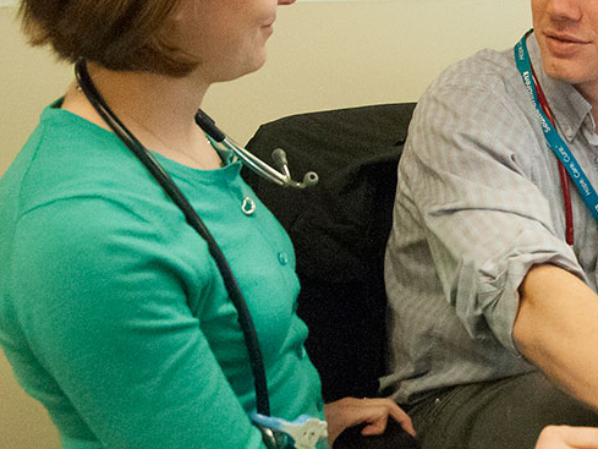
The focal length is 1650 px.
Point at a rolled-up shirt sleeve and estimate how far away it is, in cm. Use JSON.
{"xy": [479, 204], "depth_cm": 171.6}
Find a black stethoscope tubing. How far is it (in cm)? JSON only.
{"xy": [195, 224], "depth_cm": 139.2}
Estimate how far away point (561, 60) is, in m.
1.91
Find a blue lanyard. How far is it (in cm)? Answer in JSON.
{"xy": [580, 175], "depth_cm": 187.6}
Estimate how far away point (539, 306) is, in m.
1.64
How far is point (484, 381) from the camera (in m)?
1.84
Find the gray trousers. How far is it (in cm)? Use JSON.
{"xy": [526, 410], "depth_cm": 176.4}
